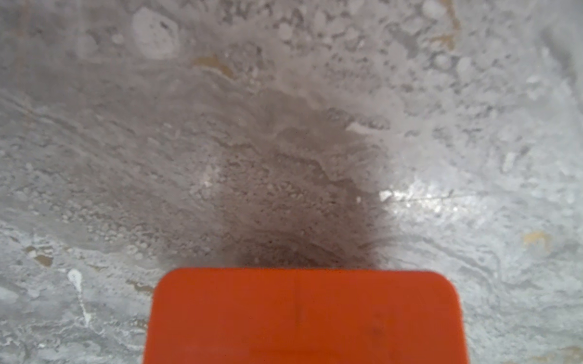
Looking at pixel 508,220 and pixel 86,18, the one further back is pixel 508,220.
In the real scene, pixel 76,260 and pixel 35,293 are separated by 2.6 cm, point to point.
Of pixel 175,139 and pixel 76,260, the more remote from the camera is pixel 76,260.
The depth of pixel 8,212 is 10.2 cm.
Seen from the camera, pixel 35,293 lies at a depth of 12.0 cm.
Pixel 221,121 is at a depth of 8.4 cm.
